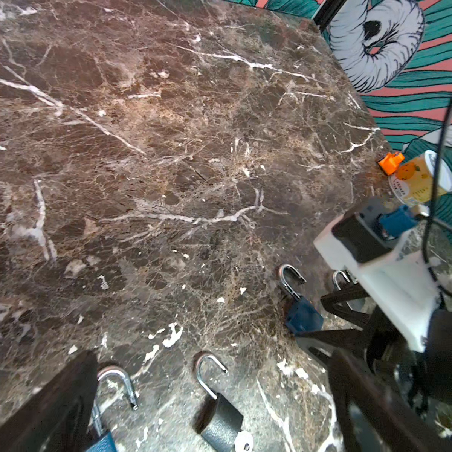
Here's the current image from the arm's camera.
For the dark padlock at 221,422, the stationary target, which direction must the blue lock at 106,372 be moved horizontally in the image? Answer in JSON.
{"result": "right"}

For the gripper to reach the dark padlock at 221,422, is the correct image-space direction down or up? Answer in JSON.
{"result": "down"}

